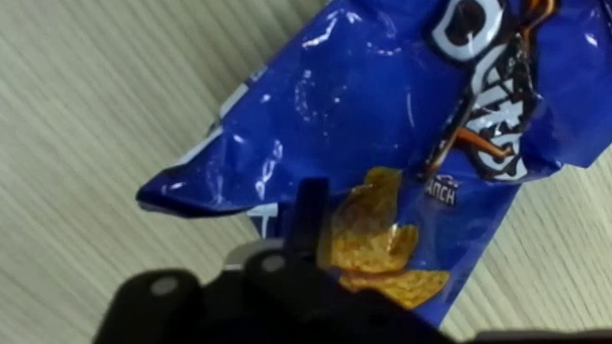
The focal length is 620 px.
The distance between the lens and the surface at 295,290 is 4.1 in.
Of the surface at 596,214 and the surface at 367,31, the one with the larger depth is the surface at 596,214.
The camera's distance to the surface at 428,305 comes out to 7.4 in.
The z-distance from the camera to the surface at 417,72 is 6.3 in.
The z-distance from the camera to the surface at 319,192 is 5.8 in.
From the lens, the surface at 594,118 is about 6.9 in away.
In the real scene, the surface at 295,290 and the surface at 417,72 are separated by 3.1 in, point to point.
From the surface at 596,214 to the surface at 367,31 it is 5.3 in.
